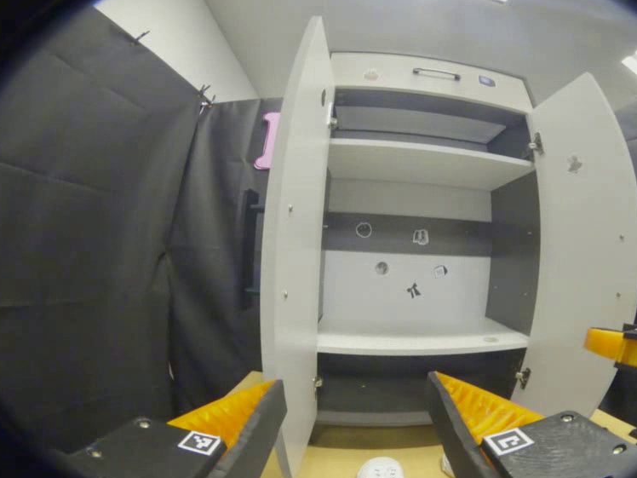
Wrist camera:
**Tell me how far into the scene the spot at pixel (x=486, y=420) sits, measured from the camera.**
7.6 cm

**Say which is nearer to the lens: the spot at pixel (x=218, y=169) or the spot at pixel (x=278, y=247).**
the spot at pixel (x=278, y=247)

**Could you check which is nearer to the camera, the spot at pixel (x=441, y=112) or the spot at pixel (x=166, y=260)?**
the spot at pixel (x=441, y=112)

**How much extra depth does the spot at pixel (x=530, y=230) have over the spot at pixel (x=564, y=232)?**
12.4 cm

